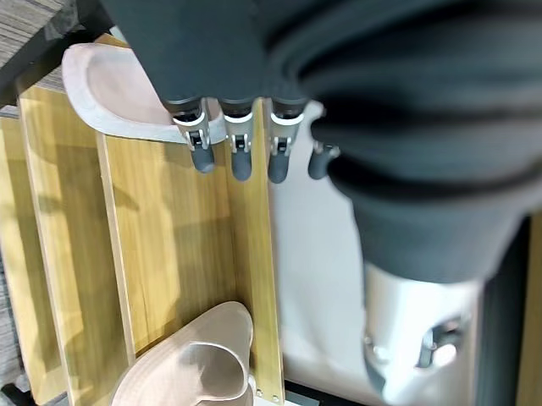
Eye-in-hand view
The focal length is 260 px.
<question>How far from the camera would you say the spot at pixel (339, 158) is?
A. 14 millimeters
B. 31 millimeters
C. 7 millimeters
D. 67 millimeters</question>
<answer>D</answer>
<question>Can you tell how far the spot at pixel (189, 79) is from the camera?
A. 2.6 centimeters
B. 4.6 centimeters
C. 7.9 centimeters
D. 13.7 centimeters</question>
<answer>C</answer>
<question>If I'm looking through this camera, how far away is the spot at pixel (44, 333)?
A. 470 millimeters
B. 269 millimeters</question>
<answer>A</answer>
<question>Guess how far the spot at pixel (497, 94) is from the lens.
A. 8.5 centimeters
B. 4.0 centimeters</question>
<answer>B</answer>
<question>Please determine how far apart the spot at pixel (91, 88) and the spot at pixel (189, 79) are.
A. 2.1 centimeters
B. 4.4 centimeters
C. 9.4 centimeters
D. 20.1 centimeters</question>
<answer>D</answer>
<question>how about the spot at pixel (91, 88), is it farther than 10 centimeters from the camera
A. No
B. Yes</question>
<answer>B</answer>
